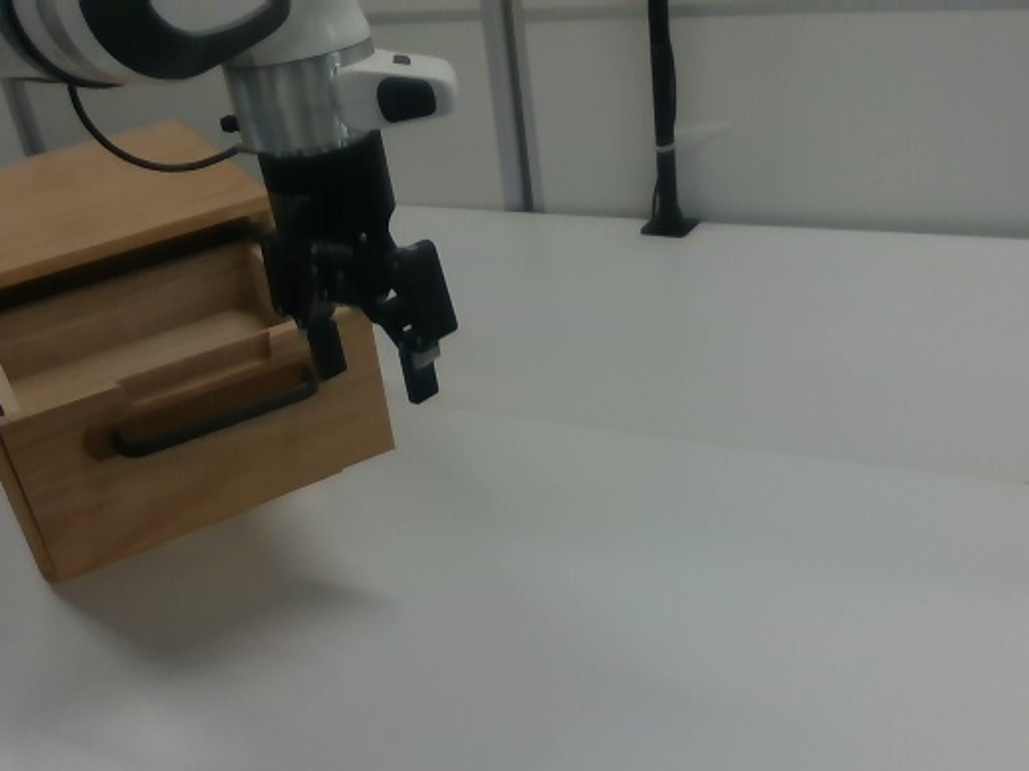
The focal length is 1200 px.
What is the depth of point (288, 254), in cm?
79.0
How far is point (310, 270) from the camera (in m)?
0.756
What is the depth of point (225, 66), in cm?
68.4
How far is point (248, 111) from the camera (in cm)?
68.1
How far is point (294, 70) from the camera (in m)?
0.660
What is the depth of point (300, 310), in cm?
79.8
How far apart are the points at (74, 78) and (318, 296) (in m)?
0.202
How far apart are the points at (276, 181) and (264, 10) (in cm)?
11.0
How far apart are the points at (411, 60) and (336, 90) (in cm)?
5.6
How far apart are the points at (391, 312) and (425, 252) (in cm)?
4.6
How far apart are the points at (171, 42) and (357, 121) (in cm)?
12.2
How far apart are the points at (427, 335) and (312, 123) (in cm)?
13.7
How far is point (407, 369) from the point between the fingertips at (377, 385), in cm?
5.5
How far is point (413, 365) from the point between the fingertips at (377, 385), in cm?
5.6
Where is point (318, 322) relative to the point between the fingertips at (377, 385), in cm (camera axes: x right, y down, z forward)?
-4.1, -4.3, 0.8
